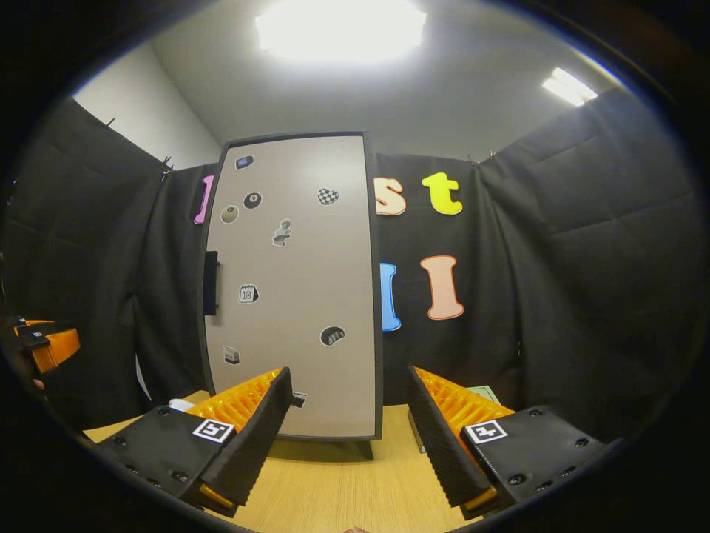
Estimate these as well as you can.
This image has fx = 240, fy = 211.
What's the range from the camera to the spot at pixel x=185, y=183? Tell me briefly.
Maybe 103cm.
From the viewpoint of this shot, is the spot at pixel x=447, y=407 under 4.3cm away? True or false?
false
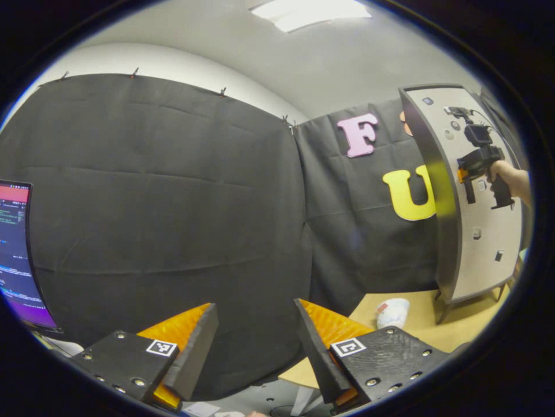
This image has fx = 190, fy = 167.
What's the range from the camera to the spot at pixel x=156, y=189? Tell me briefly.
Maybe 59cm.
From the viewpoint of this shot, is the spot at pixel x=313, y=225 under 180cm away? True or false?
true
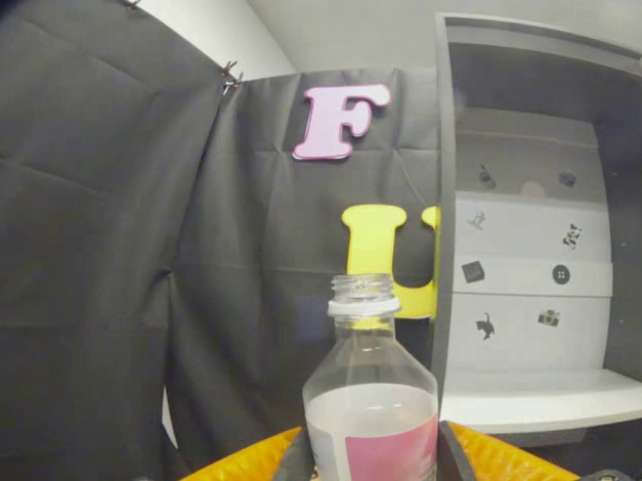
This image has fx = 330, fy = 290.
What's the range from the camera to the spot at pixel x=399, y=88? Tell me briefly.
Maybe 108cm.
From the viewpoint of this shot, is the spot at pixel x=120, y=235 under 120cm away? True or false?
true
